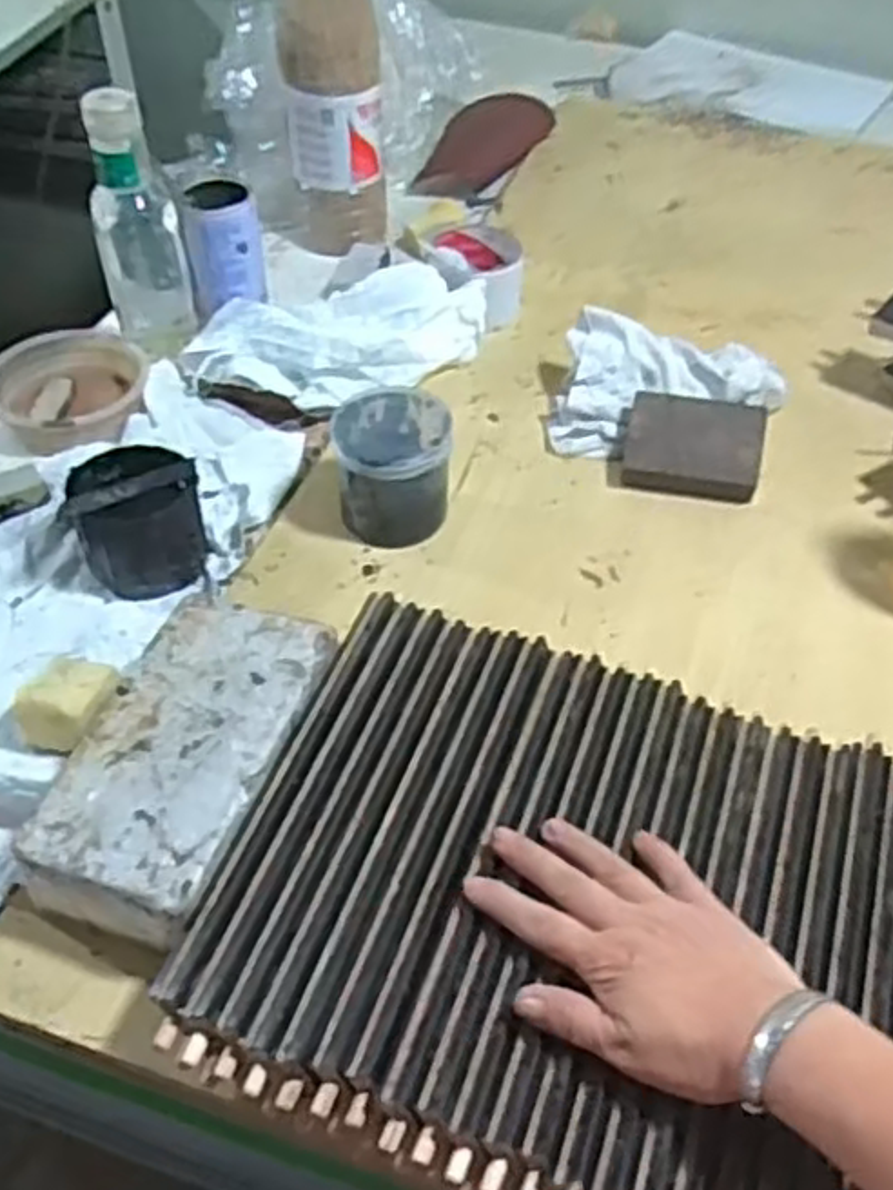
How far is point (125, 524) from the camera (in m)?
0.74
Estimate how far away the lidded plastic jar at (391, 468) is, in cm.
79.4
